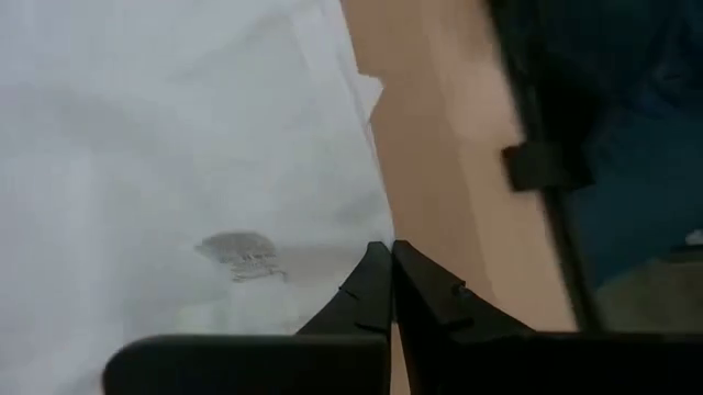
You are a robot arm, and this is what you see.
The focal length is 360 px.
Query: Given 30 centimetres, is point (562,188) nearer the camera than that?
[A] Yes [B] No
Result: [A] Yes
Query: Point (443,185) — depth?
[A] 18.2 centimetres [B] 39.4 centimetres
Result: [A] 18.2 centimetres
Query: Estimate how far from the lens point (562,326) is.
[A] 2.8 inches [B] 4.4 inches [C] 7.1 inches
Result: [C] 7.1 inches
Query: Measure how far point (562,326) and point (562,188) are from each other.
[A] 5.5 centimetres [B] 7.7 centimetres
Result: [B] 7.7 centimetres
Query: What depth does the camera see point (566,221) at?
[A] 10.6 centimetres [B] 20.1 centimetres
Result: [B] 20.1 centimetres
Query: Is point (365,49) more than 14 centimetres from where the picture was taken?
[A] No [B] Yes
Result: [B] Yes
